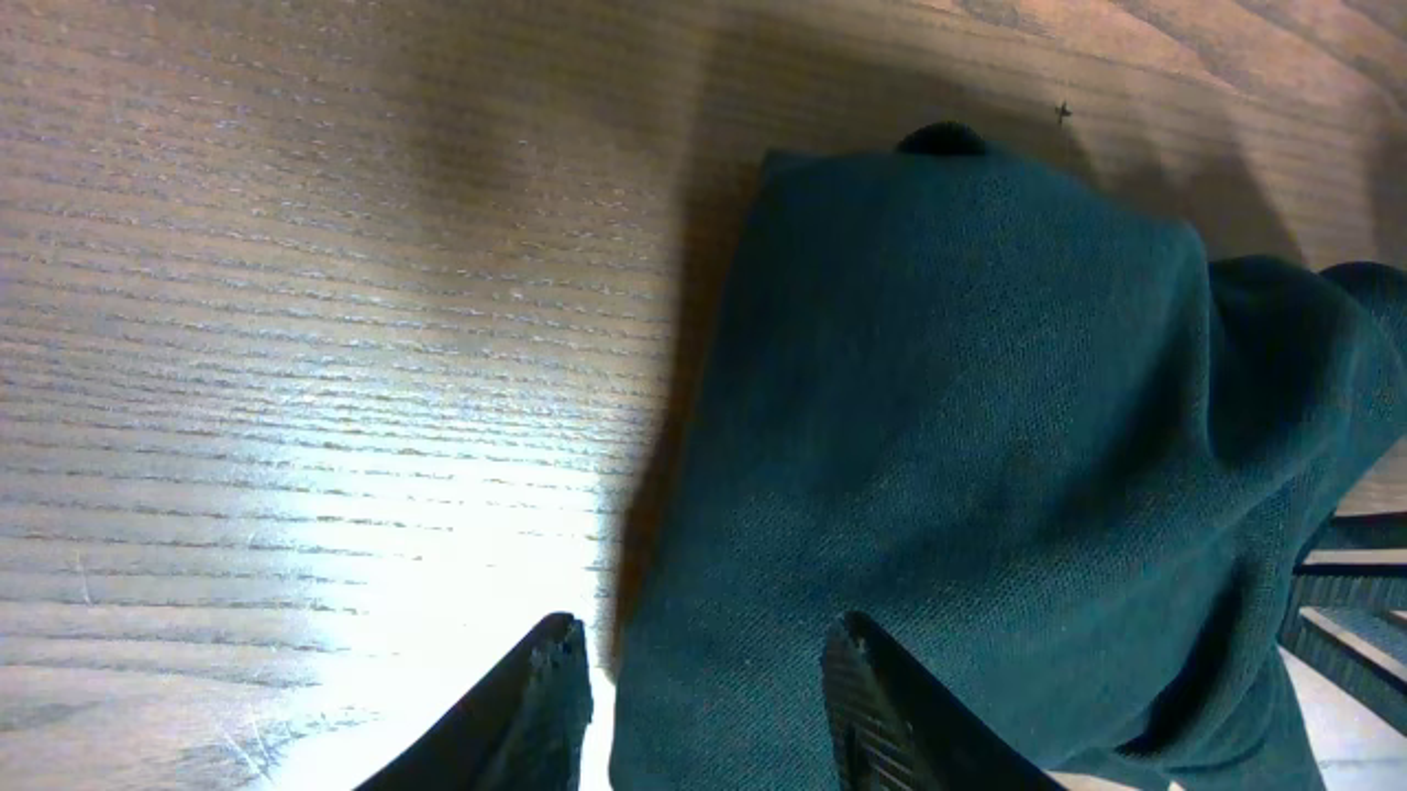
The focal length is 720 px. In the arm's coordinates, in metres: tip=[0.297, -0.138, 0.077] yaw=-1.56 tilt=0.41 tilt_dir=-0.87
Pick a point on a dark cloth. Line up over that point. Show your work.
Dark cloth: pixel (1043, 420)
Where the gripper would land: (594, 464)
Offset right in the image: about 0.077 m
Offset up in the image: about 0.020 m
Image right, in the arm's axes = (cos(yaw), sin(yaw)) = (cos(-1.56), sin(-1.56)) = (0.011, -1.000)
Image up, in the arm's axes = (-sin(yaw), cos(yaw)) = (1.000, 0.011)
Move = offset right * image right + offset up * image up = 0.077 * (0.011, -1.000) + 0.020 * (1.000, 0.011) = (0.021, -0.077) m
Goal = tip + move = (0.297, -0.138) + (0.021, -0.077) = (0.318, -0.215) m
Length of the move = sqrt(0.021^2 + (-0.077)^2) = 0.080 m
Lined up to begin with (within 0.02 m)? 0.080 >= 0.02, so no
